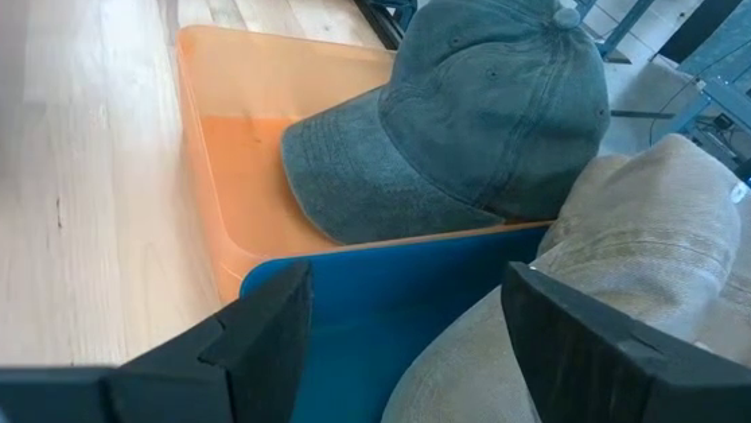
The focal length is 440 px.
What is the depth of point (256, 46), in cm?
30.3
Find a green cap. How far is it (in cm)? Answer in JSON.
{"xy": [478, 113], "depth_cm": 25.0}
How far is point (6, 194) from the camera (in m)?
0.24
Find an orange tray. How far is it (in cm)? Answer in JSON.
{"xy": [241, 139], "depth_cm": 32.9}
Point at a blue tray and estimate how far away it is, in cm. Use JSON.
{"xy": [369, 288], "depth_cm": 24.3}
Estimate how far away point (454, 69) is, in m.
0.25
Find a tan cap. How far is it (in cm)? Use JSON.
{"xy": [638, 248], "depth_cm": 17.1}
